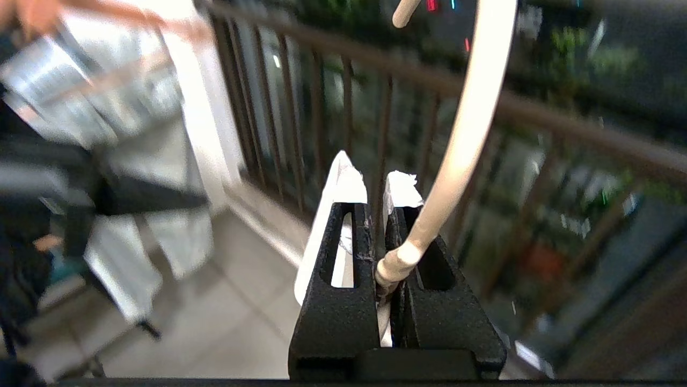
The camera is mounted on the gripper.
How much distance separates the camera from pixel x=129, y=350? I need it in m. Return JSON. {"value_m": 1.406}
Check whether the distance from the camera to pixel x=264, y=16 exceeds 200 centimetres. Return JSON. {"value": false}
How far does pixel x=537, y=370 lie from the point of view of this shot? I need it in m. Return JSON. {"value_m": 0.914}
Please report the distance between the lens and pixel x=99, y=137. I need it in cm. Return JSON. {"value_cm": 74.5}
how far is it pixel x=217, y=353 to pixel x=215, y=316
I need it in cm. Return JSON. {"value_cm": 16.9}
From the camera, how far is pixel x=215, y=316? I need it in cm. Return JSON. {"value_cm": 150.6}
